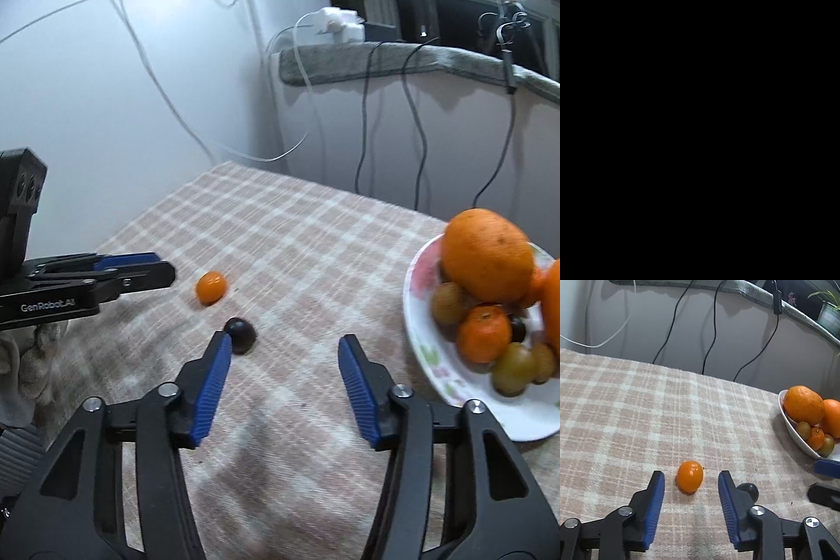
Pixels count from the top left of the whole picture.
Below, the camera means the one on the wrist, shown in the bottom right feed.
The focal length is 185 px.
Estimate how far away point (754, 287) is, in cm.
32.7
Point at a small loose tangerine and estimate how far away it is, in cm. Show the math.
Position in the image: (690, 476)
Endpoints: (682, 492), (697, 461)
Span in pixels = sqrt((697 - 682)**2 + (492 - 461)**2) = 34 px
True span ~ 3.1 cm
Distance = focal length * true span / span in pixels = 185 * 3.1 / 34 = 16.9 cm
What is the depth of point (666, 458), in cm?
18.0
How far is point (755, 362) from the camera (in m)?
0.493
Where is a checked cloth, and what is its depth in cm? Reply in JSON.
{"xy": [580, 421], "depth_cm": 17.5}
